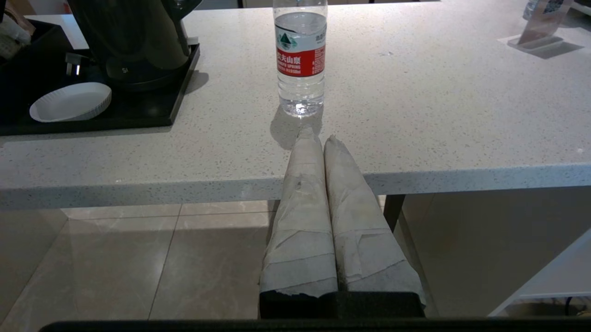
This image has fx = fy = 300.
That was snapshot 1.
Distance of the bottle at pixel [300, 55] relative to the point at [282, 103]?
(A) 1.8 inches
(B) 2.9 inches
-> B
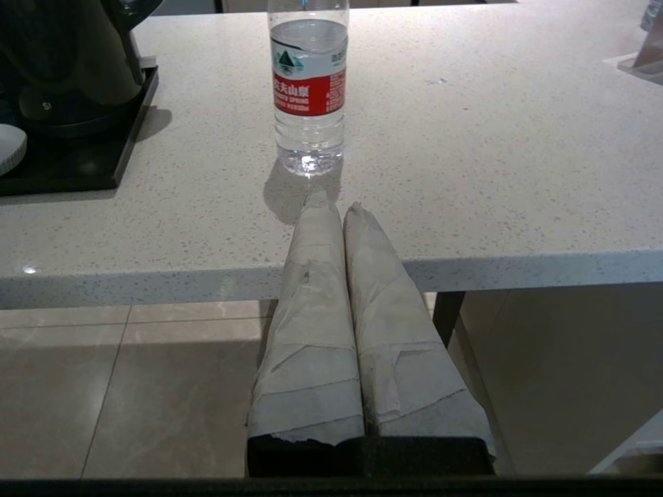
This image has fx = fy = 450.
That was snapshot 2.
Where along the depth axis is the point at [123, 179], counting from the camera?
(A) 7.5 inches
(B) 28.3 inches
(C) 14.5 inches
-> C
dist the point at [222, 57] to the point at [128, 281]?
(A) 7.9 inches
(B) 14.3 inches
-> B
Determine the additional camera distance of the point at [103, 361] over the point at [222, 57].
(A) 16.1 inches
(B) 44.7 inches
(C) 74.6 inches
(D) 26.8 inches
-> D
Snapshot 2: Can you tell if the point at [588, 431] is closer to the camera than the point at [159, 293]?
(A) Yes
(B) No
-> B
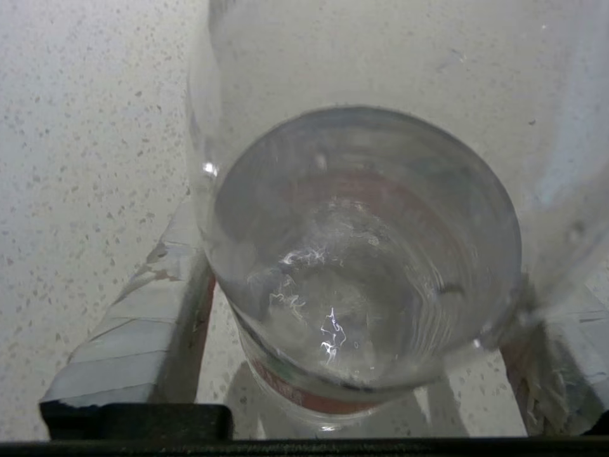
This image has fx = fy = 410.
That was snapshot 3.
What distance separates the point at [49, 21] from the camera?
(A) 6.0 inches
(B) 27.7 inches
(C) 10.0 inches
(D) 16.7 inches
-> C
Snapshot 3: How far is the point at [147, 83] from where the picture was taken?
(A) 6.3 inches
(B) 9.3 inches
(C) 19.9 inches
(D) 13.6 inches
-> B
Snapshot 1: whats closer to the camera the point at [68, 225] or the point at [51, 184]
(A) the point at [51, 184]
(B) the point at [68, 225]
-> A
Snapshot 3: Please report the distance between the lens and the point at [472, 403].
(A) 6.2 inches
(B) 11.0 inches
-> A
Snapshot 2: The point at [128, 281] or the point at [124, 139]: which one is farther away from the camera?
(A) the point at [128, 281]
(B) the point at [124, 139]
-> B
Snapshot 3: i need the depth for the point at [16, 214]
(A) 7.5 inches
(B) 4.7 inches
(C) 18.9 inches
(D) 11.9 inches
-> A
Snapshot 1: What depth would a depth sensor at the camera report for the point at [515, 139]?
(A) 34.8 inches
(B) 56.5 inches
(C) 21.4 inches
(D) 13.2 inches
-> D
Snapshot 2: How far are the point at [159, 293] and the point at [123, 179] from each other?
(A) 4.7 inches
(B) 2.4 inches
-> A
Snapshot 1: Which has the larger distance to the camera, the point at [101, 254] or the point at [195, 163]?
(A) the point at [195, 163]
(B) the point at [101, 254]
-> B
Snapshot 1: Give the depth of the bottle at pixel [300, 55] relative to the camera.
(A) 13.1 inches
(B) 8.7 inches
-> A
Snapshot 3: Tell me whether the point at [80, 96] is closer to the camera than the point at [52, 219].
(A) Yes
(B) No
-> B
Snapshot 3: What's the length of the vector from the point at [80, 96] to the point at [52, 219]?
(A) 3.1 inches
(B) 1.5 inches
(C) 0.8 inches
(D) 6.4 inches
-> A
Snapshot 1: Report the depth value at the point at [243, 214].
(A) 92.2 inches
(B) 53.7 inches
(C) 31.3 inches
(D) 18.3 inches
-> B
